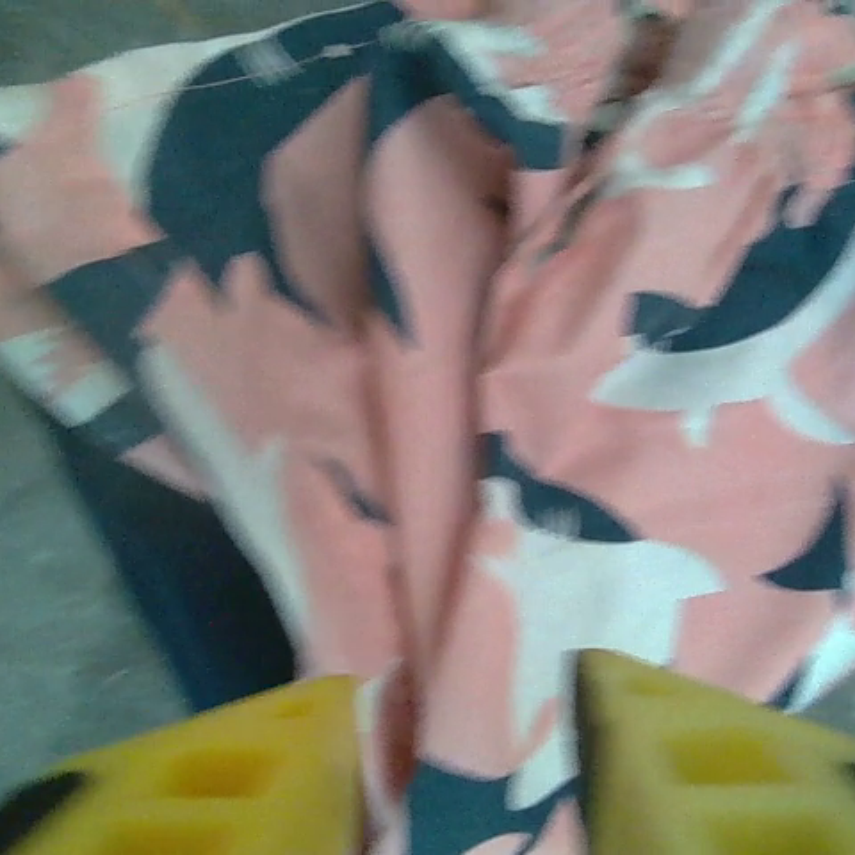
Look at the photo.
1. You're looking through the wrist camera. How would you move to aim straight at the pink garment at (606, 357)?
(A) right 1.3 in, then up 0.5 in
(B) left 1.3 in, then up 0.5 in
(A) right 1.3 in, then up 0.5 in
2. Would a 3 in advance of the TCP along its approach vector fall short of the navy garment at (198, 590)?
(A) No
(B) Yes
(B) Yes
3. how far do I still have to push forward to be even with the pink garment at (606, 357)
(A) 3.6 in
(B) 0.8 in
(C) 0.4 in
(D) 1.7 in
(A) 3.6 in
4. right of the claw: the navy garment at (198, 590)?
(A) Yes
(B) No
(B) No
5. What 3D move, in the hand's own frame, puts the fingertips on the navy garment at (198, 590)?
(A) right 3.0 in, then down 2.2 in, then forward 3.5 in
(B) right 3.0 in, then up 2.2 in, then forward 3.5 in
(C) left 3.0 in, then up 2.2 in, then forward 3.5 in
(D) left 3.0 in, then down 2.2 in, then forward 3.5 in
(D) left 3.0 in, then down 2.2 in, then forward 3.5 in
